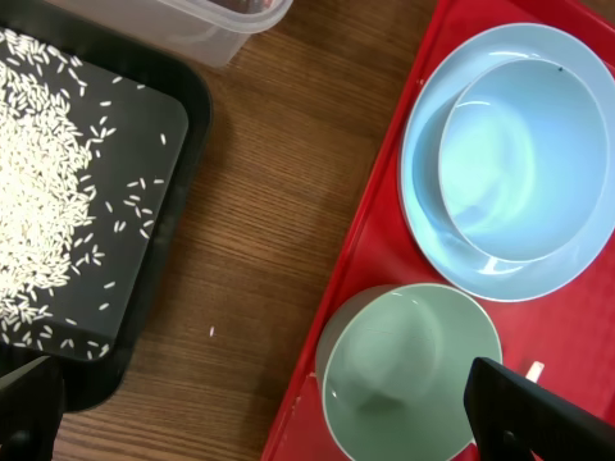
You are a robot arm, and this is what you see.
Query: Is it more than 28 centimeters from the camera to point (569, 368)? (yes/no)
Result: Yes
